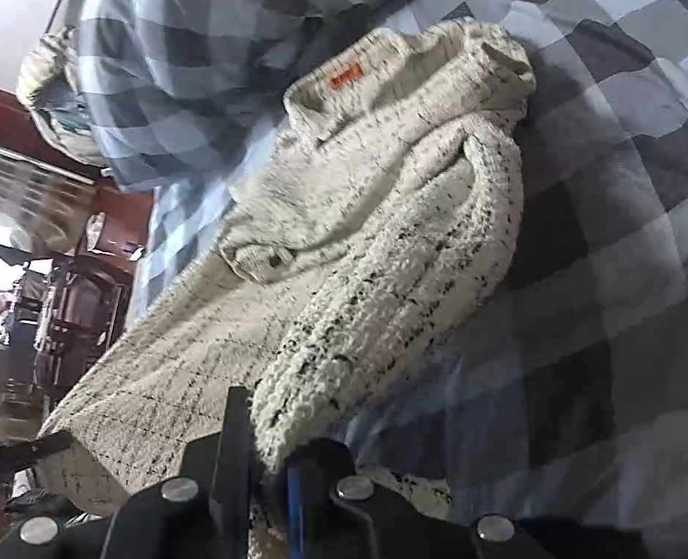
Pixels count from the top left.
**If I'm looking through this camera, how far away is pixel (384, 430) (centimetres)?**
36.2

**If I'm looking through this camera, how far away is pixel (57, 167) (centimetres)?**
314.8

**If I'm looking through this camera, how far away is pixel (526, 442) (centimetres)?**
28.1

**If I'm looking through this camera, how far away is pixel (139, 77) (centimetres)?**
64.8

